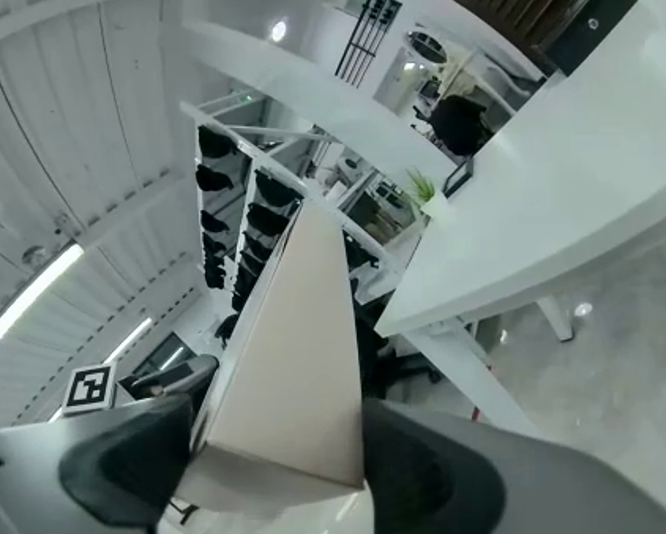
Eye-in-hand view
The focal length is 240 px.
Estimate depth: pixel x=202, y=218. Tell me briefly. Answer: The z-distance from the camera to pixel x=202, y=218 is 1.60 meters.
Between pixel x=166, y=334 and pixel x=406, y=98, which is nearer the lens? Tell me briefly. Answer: Of pixel x=406, y=98 and pixel x=166, y=334, the shallower in depth is pixel x=166, y=334.
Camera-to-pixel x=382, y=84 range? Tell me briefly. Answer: Relative to the camera, pixel x=382, y=84 sits at a depth of 5.16 meters.
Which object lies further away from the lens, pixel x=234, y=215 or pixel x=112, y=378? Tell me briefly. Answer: Of pixel x=234, y=215 and pixel x=112, y=378, the more distant from the viewpoint is pixel x=234, y=215.
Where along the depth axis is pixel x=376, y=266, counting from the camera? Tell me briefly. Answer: The range from the camera to pixel x=376, y=266 is 1.11 meters.
